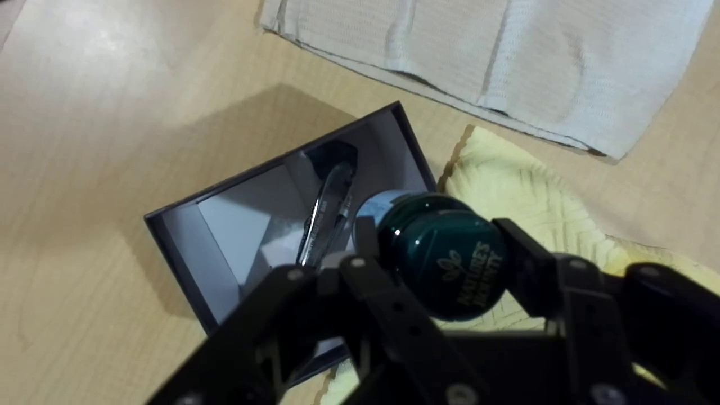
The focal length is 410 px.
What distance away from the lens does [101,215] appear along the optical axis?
0.310 metres

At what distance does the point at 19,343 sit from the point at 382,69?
0.346 metres

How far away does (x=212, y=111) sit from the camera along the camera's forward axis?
315mm

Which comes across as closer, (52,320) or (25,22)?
(25,22)

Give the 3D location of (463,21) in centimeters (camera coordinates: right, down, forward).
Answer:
(8.2, -14.7, 33.3)

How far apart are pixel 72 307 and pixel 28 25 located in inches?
8.16

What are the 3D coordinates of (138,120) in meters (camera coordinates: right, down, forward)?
(-0.167, -0.062, 0.308)

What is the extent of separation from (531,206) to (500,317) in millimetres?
101

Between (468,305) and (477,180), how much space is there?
21.1 cm

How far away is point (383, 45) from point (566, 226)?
0.215 m

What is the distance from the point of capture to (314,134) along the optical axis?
1.078 feet

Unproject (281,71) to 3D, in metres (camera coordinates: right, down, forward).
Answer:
(-0.063, -0.103, 0.320)

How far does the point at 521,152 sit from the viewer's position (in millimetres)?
347

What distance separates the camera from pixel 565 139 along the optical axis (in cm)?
35.3

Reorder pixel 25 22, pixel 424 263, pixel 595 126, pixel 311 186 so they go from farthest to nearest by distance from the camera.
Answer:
pixel 595 126, pixel 25 22, pixel 311 186, pixel 424 263

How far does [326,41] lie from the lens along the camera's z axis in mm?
319

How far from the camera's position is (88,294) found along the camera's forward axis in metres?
0.314

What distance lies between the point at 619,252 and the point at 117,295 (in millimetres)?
407

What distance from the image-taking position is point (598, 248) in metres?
0.346

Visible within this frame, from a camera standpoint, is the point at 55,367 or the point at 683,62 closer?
the point at 55,367

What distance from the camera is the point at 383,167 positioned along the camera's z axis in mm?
241

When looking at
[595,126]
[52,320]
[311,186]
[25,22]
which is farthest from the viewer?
[595,126]

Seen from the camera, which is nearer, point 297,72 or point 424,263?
point 424,263
